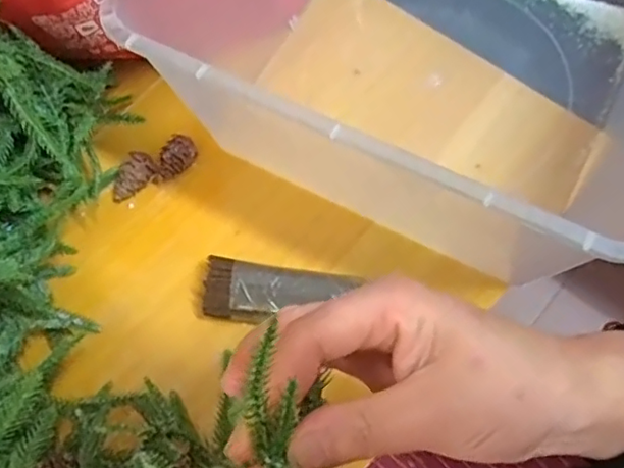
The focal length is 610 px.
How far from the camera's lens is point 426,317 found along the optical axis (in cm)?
20.9

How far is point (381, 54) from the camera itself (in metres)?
0.471

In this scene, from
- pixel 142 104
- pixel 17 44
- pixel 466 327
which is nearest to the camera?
pixel 466 327

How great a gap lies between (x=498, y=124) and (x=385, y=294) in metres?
0.270

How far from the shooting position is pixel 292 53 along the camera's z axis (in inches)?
18.49

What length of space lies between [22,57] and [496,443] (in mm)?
335

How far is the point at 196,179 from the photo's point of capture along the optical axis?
1.440 feet

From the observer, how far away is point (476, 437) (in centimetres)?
19.8

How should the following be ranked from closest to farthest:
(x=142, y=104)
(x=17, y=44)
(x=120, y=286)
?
1. (x=17, y=44)
2. (x=120, y=286)
3. (x=142, y=104)

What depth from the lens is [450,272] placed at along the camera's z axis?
0.405 metres

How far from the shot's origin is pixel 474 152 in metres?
0.439

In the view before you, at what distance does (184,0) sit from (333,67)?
14.3 cm

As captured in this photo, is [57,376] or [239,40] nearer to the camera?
[57,376]

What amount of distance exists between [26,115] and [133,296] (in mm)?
133

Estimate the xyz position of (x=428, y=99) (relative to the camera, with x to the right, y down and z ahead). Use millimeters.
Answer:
(87, -100, 454)

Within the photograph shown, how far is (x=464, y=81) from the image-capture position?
455 mm

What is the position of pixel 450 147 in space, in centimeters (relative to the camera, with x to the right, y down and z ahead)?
(10.0, -6.3, 44.5)

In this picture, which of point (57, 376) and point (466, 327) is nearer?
point (466, 327)

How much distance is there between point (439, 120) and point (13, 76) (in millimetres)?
284

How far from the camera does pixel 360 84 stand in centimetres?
46.4

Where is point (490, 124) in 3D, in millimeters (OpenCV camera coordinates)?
(129, -79, 441)

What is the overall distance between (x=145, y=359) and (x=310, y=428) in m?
0.231

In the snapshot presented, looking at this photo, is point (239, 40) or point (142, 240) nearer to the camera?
point (142, 240)
